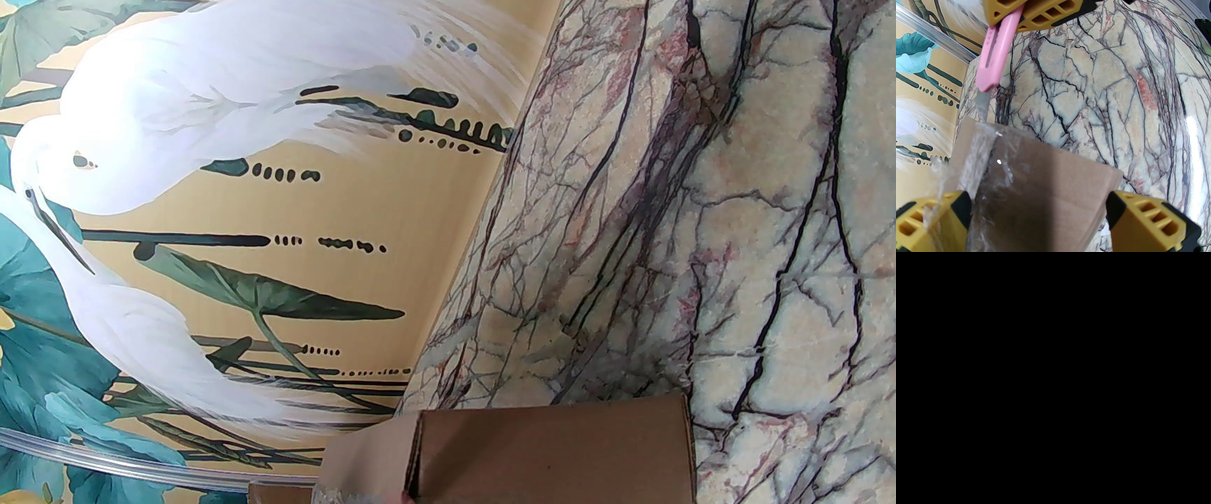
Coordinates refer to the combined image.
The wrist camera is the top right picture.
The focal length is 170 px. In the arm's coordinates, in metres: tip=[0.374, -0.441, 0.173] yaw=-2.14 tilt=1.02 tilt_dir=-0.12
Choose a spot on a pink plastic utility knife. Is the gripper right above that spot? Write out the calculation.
Pink plastic utility knife: at (994, 57)
Going straight down, the gripper lands at: (1094, 186)
Gap right in the image: about -0.003 m
Gap up in the image: about 0.082 m
Image right, in the arm's axes = (cos(yaw), sin(yaw)) = (cos(-2.14), sin(-2.14)) = (-0.539, -0.842)
Image up, in the arm's axes = (-sin(yaw), cos(yaw)) = (0.842, -0.539)
Move = gap right * image right + gap up * image up = -0.003 * (-0.539, -0.842) + 0.082 * (0.842, -0.539) = (0.071, -0.042) m
Target = tip + move = (0.374, -0.441) + (0.071, -0.042) = (0.445, -0.483) m
Distance to move = sqrt(0.071^2 + (-0.042)^2) = 0.082 m
Lined up (within 0.02 m)? 0.082 >= 0.02, so no
